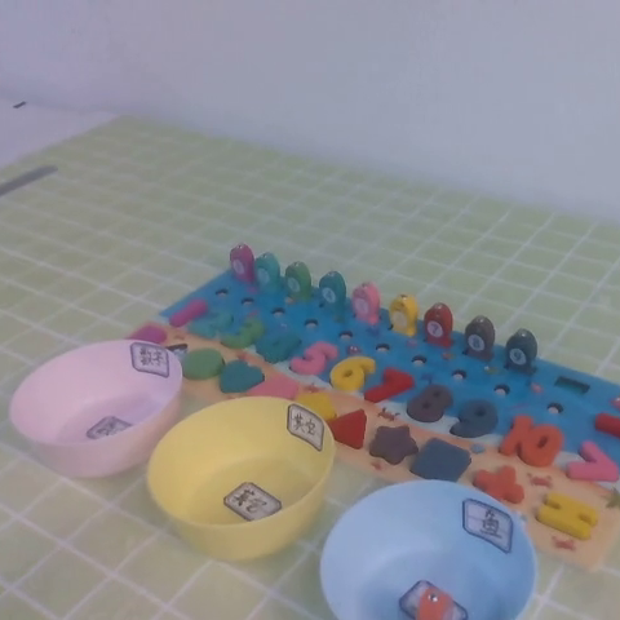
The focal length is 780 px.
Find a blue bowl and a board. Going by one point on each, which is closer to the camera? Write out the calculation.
Blue bowl: pixel (411, 536), depth ≈ 49.6 cm
Board: pixel (423, 399), depth ≈ 61.0 cm
Compare the depths: 49.6 < 61.0
Answer: blue bowl
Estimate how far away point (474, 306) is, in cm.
73.8
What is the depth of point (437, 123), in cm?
92.5
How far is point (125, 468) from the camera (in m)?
0.568
